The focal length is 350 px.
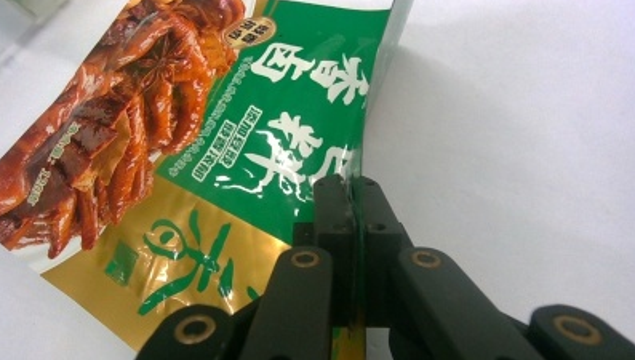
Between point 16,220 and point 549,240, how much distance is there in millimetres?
215

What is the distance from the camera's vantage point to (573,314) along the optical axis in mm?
57

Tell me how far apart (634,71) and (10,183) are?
0.268m

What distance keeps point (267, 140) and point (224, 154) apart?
1.8 cm

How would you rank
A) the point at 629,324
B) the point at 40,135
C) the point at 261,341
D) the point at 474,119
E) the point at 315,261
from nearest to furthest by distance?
the point at 261,341 → the point at 315,261 → the point at 629,324 → the point at 474,119 → the point at 40,135

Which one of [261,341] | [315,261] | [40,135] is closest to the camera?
[261,341]

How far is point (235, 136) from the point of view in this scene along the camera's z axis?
0.460 ft

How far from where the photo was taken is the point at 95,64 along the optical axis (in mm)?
183

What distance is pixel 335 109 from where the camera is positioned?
137 mm

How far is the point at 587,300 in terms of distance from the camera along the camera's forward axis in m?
0.104

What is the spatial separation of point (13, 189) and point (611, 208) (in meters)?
0.243

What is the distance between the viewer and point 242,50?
0.159m

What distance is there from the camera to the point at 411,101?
0.470 feet

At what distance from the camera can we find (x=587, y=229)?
111mm

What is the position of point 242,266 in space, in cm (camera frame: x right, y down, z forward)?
(-2.6, 3.0, 12.1)

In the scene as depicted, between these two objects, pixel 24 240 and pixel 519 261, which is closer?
pixel 519 261

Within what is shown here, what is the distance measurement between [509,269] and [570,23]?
4.14 inches

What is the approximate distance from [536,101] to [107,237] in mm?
176

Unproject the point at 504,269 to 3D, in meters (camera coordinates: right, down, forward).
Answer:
(0.060, 0.029, 0.112)

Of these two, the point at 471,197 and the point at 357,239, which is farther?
the point at 471,197

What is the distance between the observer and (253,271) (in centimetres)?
12.0

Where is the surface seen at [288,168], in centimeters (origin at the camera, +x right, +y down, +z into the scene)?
(-1.1, -0.4, 13.1)

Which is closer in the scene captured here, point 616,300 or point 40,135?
point 616,300
